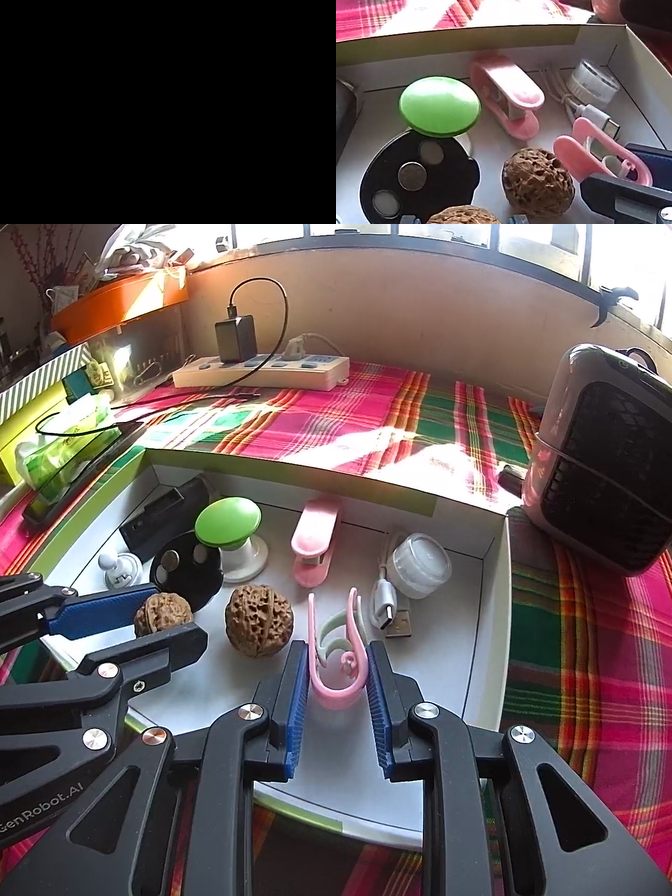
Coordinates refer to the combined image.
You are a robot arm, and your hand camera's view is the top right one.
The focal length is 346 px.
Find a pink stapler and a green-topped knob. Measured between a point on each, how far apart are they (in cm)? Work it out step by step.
Pink stapler: pixel (509, 99), depth: about 15.6 cm
Green-topped knob: pixel (439, 107), depth: about 13.8 cm
Difference in the image plane: about 3.1 cm
Depth difference = 15.6 - 13.8 = 1.8 cm
Total distance = sqrt(difference in the image plane^2 + depth difference^2) = sqrt(3.1^2 + 1.8^2) = 3.6 cm
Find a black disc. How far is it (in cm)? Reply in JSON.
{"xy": [419, 180], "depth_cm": 12.4}
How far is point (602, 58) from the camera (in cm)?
21.2
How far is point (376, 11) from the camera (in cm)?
23.5
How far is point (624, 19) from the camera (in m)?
0.239
